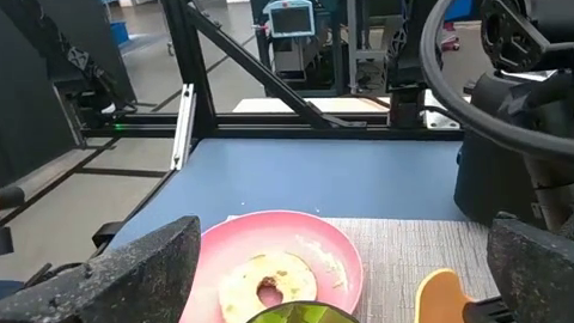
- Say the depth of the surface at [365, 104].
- It's roughly 722 millimeters from the lens.
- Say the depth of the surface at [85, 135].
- It's roughly 793 millimeters from the lens.
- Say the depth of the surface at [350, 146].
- It's roughly 618 millimeters from the lens.
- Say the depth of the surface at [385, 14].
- It's roughly 2807 millimeters from the lens.
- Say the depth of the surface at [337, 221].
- It's roughly 466 millimeters from the lens.
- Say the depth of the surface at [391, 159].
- It's roughly 567 millimeters from the lens.
